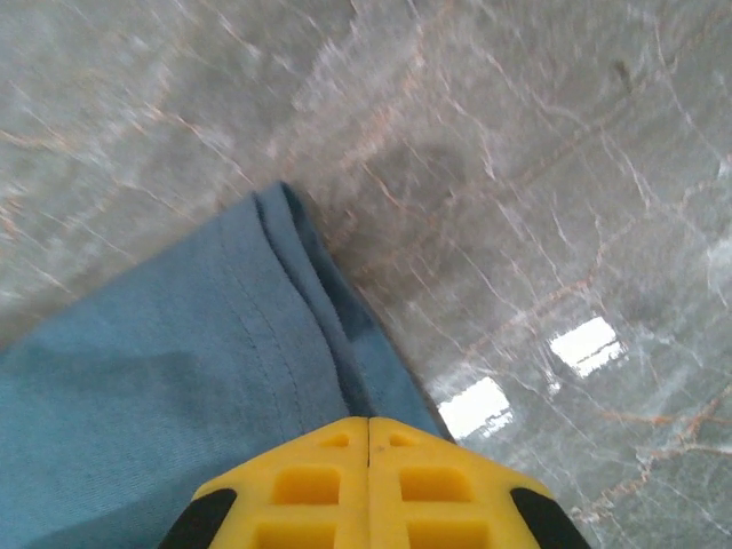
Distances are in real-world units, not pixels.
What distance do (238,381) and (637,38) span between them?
0.486ft

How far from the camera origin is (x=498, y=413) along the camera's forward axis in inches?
5.48

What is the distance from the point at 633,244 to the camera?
4.97 inches

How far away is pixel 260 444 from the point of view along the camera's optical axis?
0.140 metres

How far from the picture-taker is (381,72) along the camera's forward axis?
123 mm

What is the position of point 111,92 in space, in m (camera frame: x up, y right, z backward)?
(0.053, -0.076, -0.130)

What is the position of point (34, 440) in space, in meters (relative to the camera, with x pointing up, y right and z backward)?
(-0.056, -0.110, -0.145)

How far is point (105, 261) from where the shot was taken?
0.461 feet

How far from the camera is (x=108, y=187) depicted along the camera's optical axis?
0.136 metres

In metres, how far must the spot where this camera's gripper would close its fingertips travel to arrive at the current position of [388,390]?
0.047

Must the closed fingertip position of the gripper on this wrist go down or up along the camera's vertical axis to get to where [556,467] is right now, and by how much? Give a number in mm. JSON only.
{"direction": "down", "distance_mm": 27}

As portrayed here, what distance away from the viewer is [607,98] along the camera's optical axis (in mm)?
120

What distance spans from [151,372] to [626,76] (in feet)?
0.534

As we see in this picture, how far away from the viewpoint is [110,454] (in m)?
0.144

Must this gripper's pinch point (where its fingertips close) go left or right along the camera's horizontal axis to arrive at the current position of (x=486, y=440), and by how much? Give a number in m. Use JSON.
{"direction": "right", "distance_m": 0.036}

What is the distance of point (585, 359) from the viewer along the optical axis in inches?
5.27

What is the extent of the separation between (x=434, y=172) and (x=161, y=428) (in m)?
0.116

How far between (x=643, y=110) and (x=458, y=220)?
57mm

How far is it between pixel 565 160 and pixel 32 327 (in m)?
0.175

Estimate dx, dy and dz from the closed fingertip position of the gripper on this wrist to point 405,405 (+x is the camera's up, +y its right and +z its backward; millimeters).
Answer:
(-7, 10, -46)

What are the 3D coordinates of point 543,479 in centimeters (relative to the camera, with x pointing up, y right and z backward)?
(-6.7, 5.5, -14.2)

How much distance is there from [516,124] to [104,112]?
120 millimetres
